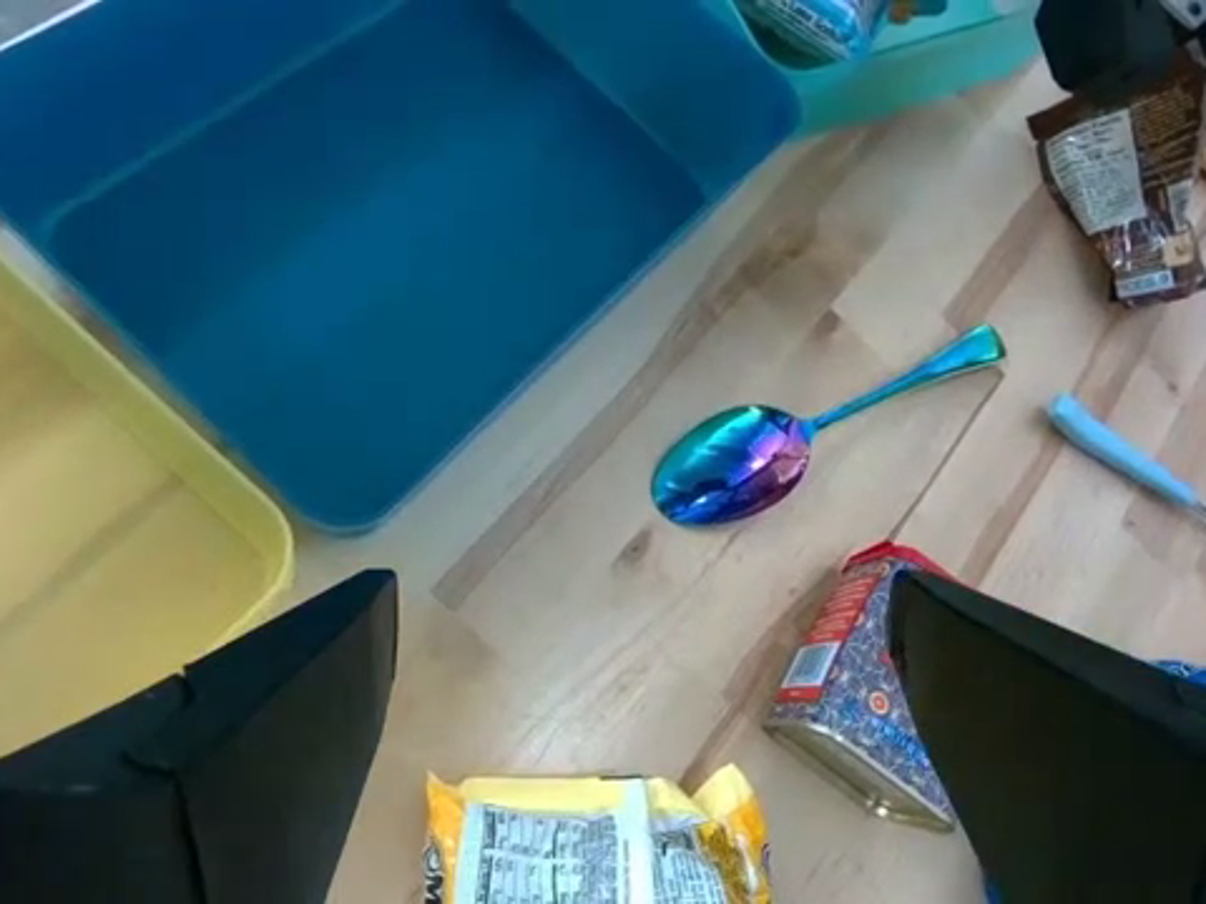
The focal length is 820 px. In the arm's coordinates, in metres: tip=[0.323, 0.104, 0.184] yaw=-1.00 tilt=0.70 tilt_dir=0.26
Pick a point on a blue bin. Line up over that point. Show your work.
Blue bin: pixel (347, 189)
Spot straight below the gripper: (467, 677)
Offset right in the picture: about -0.057 m
Offset up in the picture: about 0.194 m
Picture right, in the arm's axes = (cos(yaw), sin(yaw)) = (cos(-1.00), sin(-1.00)) = (0.540, -0.841)
Picture up, in the arm's axes = (-sin(yaw), cos(yaw)) = (0.841, 0.540)
Move = offset right * picture right + offset up * picture up = -0.057 * (0.540, -0.841) + 0.194 * (0.841, 0.540) = (0.132, 0.153) m
New position = tip + move = (0.323, 0.104) + (0.132, 0.153) = (0.455, 0.257) m
Length of the move = sqrt(0.132^2 + 0.153^2) = 0.202 m
Lined up before the move (within 0.02 m)? 0.202 >= 0.02, so no
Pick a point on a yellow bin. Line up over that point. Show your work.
Yellow bin: pixel (23, 543)
Spot straight below the gripper: (467, 677)
Offset right in the picture: about -0.149 m
Offset up in the picture: about 0.040 m
Picture right, in the arm's axes = (cos(yaw), sin(yaw)) = (cos(-1.00), sin(-1.00)) = (0.540, -0.841)
Picture up, in the arm's axes = (-sin(yaw), cos(yaw)) = (0.841, 0.540)
Move = offset right * picture right + offset up * picture up = -0.149 * (0.540, -0.841) + 0.040 * (0.841, 0.540) = (-0.047, 0.147) m
New position = tip + move = (0.323, 0.104) + (-0.047, 0.147) = (0.276, 0.251) m
Length of the move = sqrt((-0.047)^2 + 0.147^2) = 0.154 m
Lined up before the move (within 0.02 m)? 0.154 >= 0.02, so no
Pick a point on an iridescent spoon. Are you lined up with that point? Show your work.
Iridescent spoon: pixel (732, 468)
Spot straight below the gripper: (467, 677)
Offset right in the picture: about 0.100 m
Offset up in the picture: about 0.081 m
Picture right, in the arm's axes = (cos(yaw), sin(yaw)) = (cos(-1.00), sin(-1.00)) = (0.540, -0.841)
Picture up, in the arm's axes = (-sin(yaw), cos(yaw)) = (0.841, 0.540)
Move = offset right * picture right + offset up * picture up = 0.100 * (0.540, -0.841) + 0.081 * (0.841, 0.540) = (0.122, -0.040) m
New position = tip + move = (0.323, 0.104) + (0.122, -0.040) = (0.445, 0.064) m
Length of the move = sqrt(0.122^2 + (-0.040)^2) = 0.128 m
Lined up (within 0.02 m)? 0.128 >= 0.02, so no
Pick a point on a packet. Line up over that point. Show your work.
Packet: pixel (1124, 149)
Spot straight below the gripper: (467, 677)
Offset right in the picture: about 0.319 m
Offset up in the picture: about 0.262 m
Picture right, in the arm's axes = (cos(yaw), sin(yaw)) = (cos(-1.00), sin(-1.00)) = (0.540, -0.841)
Picture up, in the arm's axes = (-sin(yaw), cos(yaw)) = (0.841, 0.540)
Move = offset right * picture right + offset up * picture up = 0.319 * (0.540, -0.841) + 0.262 * (0.841, 0.540) = (0.393, -0.127) m
New position = tip + move = (0.323, 0.104) + (0.393, -0.127) = (0.716, -0.023) m
Length of the move = sqrt(0.393^2 + (-0.127)^2) = 0.413 m
Lined up before the move (within 0.02 m)? 0.413 >= 0.02, so no
